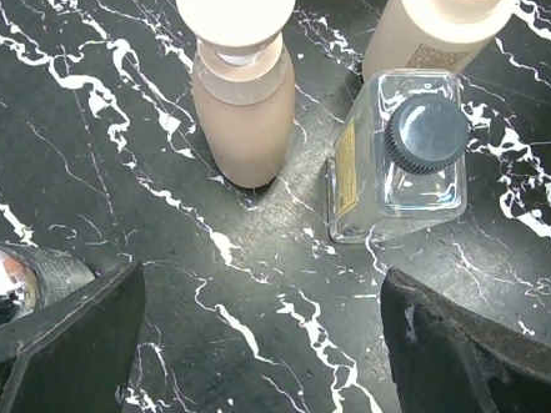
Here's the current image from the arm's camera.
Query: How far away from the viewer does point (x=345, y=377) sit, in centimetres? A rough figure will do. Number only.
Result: 37
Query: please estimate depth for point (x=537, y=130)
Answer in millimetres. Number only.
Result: 405
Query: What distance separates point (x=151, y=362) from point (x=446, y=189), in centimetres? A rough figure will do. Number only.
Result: 26
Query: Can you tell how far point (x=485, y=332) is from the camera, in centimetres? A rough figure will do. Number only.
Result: 9
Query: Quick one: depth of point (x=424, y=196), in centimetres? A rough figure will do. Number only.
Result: 23
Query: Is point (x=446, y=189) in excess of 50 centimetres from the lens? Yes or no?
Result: No
